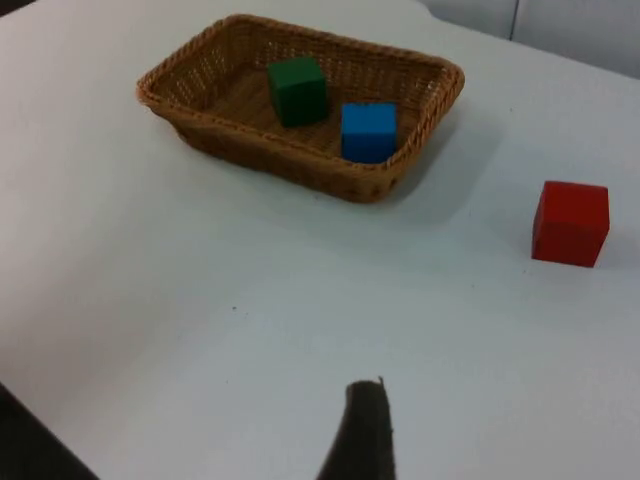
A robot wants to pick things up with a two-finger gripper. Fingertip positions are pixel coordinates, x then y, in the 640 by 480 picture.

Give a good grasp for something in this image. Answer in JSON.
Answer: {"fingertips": [[522, 223], [613, 235]]}

